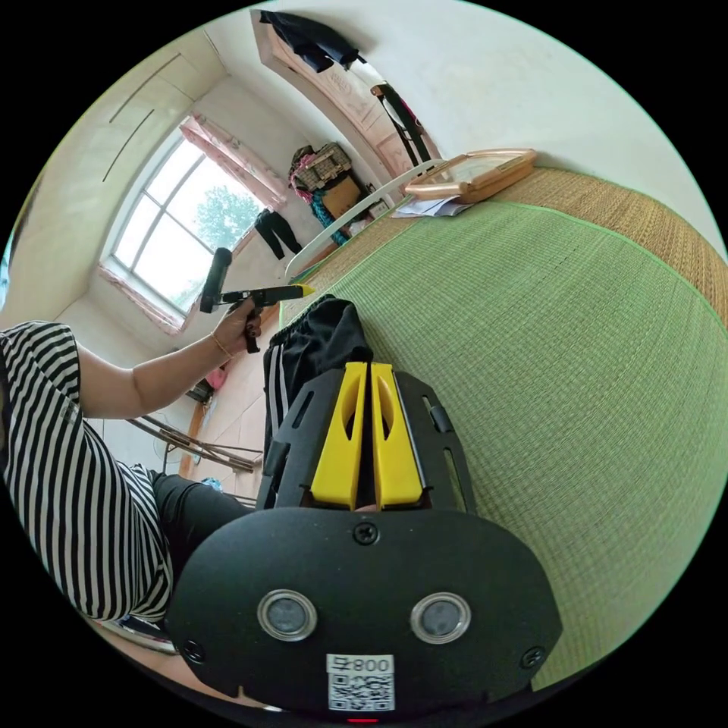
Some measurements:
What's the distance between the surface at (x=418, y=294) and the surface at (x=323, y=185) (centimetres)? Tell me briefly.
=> ~198 cm
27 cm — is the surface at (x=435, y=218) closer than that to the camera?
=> no
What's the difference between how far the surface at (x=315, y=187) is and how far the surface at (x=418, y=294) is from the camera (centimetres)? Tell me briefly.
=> About 114 cm.
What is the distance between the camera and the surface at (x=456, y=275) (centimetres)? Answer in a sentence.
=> I'd estimate 32 cm.
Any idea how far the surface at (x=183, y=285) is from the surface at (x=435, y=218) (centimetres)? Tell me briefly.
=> Best guess: 374 cm.
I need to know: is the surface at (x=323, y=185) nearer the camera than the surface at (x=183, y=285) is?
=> yes
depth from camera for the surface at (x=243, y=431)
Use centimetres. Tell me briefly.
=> About 171 cm.
